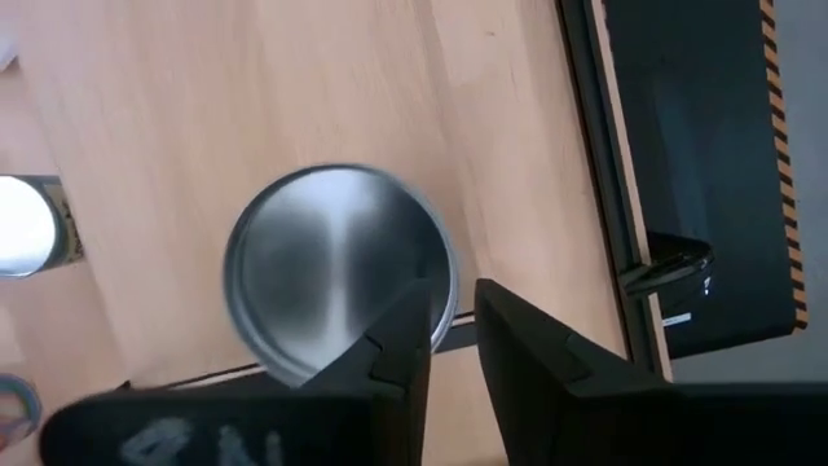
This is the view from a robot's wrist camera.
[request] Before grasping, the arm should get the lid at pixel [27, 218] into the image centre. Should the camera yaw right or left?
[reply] Left.
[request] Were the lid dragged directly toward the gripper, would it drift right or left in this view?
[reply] Right.
